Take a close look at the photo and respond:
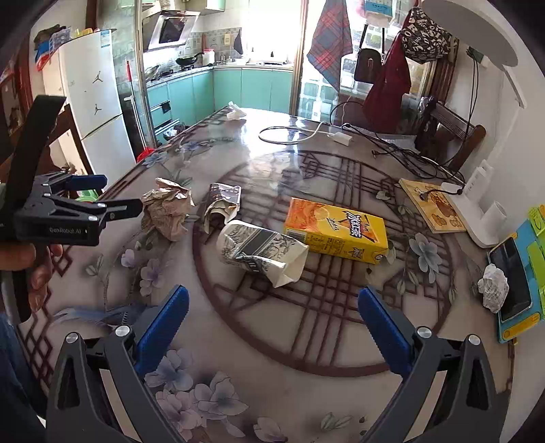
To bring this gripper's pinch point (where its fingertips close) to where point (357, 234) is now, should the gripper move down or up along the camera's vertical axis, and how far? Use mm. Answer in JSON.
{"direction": "up", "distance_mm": 31}

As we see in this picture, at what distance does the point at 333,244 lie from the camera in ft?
0.790

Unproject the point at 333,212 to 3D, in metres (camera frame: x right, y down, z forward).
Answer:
(0.077, -0.022, 0.263)

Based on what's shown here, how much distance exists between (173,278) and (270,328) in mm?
128

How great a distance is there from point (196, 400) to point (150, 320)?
14.1 centimetres

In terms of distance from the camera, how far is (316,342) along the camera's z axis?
0.190 metres

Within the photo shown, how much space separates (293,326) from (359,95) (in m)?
1.096

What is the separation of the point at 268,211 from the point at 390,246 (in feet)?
0.634

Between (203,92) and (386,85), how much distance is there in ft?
7.681

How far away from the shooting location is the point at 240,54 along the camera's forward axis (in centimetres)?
223.0

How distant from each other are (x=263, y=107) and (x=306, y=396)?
111.23 inches

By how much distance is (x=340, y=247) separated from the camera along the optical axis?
0.242 meters

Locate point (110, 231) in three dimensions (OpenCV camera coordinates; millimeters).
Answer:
(-263, 2, 264)

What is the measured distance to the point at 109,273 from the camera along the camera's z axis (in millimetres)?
218

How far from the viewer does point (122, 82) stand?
1089 mm

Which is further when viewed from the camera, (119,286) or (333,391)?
(119,286)

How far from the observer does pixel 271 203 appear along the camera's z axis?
322 millimetres

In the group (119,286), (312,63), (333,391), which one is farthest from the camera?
(312,63)

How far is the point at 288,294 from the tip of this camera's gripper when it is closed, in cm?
10.4

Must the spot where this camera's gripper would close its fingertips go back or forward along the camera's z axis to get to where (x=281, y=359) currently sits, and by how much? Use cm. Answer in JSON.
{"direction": "forward", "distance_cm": 4.8}

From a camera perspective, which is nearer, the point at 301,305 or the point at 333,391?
the point at 333,391

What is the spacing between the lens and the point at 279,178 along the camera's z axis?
367 millimetres

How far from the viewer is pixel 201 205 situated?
0.311 meters

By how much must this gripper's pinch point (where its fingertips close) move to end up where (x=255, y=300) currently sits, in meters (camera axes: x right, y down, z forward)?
(-0.020, 0.041, 0.090)

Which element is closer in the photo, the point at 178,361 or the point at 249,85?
the point at 178,361

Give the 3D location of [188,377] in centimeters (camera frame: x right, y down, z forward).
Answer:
(-8.3, 14.5, 15.5)

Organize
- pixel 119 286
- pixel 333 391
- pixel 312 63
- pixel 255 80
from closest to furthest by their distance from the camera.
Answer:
pixel 333 391 < pixel 119 286 < pixel 312 63 < pixel 255 80
